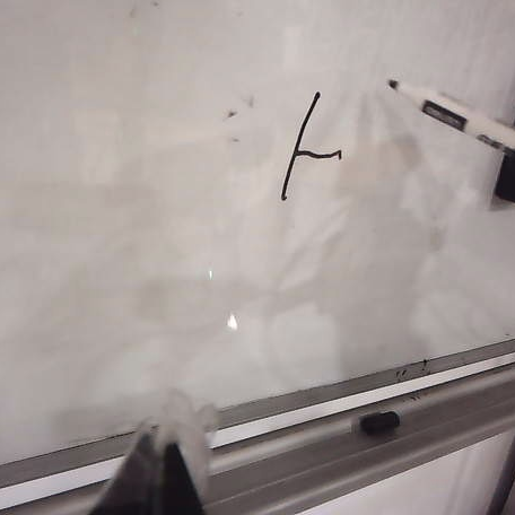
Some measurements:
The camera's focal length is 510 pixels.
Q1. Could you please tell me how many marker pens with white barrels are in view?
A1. Just one

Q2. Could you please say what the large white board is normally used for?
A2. Writing and drawing with erasable markers

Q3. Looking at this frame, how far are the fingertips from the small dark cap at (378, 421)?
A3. 0.430 m

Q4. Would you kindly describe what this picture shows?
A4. A whiteboard with a few black strokes drawn on it is seen up close, with a marker at the right, a metal tray holding a small dark object along the bottom, and part of a gripper in the foreground.

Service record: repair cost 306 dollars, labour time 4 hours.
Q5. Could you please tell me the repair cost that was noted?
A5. 306 dollars

